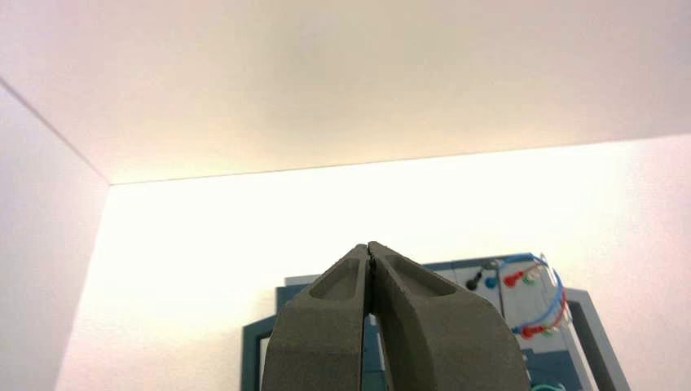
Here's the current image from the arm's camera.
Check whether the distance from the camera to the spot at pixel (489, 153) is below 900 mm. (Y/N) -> Y
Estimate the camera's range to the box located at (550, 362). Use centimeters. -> Roughly 36.5 cm from the viewpoint.
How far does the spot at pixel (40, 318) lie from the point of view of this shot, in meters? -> Close to 0.433 m.
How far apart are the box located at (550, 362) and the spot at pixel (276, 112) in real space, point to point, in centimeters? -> They're about 44.1 cm apart.
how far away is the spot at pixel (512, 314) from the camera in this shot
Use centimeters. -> Estimated at 39.0 cm.
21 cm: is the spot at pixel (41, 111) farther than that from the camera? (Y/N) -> Y
